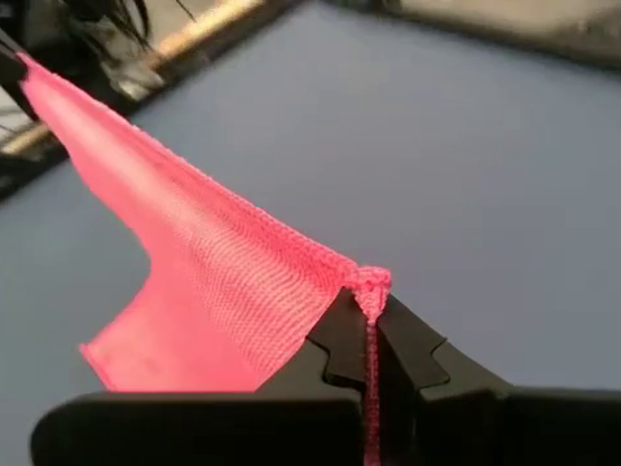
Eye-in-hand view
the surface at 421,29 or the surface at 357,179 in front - the surface at 357,179
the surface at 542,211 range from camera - 32.9 cm
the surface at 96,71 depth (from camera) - 58.6 cm
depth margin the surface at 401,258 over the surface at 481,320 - 4.8 cm
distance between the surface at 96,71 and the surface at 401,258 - 51.0 cm
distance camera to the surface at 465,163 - 37.9 cm
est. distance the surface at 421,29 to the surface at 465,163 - 24.6 cm
